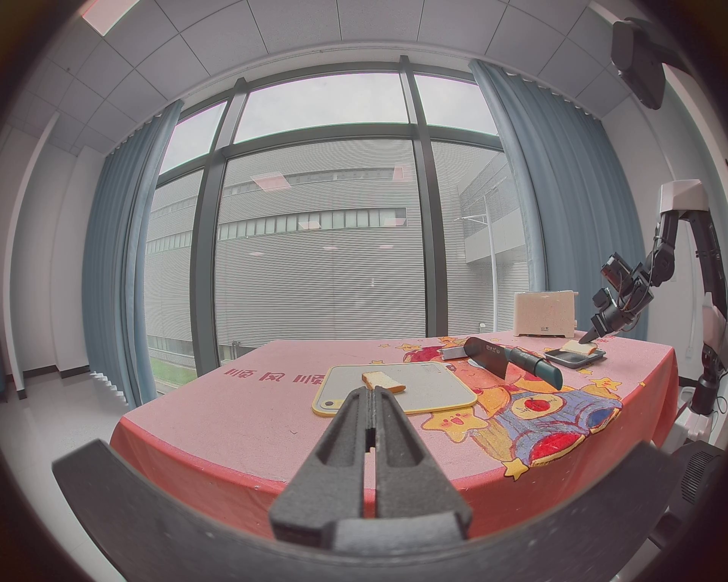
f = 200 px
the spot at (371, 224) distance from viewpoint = 115.6 cm
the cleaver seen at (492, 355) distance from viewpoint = 35.0 cm
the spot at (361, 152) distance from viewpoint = 115.9 cm
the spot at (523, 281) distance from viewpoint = 105.8 cm
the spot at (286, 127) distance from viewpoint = 117.7 cm
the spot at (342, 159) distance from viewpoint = 116.2 cm
